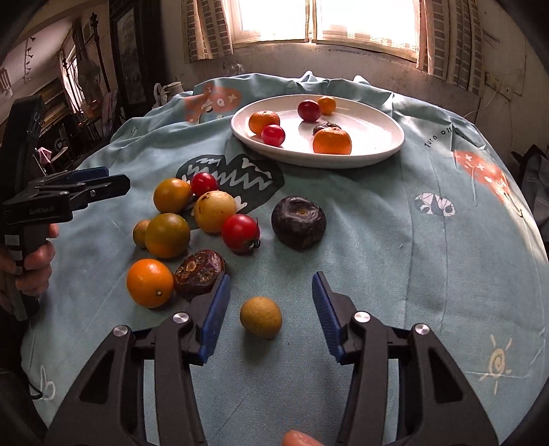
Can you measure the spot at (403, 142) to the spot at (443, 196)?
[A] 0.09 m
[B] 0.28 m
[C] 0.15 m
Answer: [A]
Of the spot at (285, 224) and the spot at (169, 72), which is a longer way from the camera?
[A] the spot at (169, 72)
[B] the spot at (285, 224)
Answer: [A]
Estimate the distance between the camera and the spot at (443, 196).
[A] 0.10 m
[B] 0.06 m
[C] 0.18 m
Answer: [C]
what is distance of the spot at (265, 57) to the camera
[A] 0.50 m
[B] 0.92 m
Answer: [B]
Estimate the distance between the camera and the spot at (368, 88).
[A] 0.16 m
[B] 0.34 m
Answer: [B]
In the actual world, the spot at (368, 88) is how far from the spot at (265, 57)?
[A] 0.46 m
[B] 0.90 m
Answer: [B]
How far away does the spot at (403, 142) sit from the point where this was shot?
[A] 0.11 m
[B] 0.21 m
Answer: [B]
